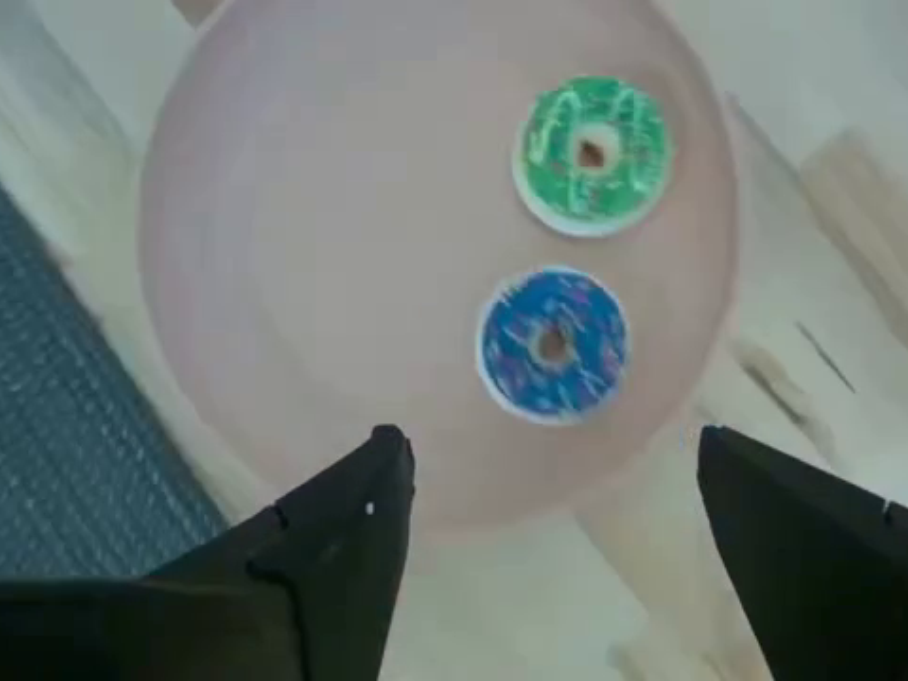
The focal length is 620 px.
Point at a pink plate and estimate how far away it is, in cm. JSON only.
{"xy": [339, 227], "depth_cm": 21.3}
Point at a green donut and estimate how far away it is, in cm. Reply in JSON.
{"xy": [596, 148], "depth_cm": 18.8}
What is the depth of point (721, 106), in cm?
18.0
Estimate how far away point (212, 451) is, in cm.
22.4
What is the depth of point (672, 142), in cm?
18.8
